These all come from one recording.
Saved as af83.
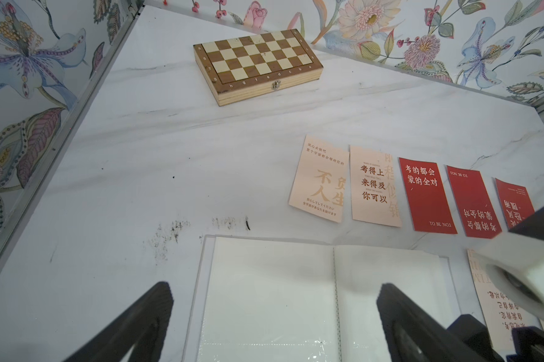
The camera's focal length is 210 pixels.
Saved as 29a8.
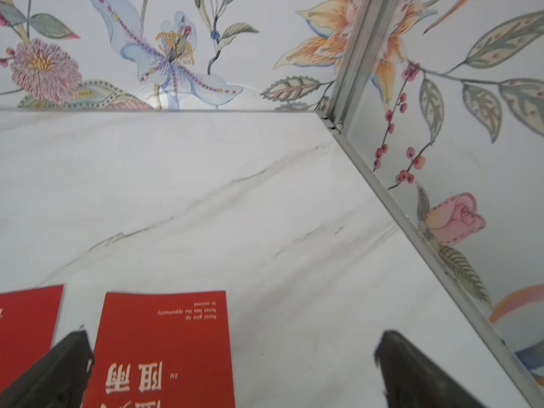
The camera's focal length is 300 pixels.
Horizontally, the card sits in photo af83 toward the right.
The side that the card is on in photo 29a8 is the left.
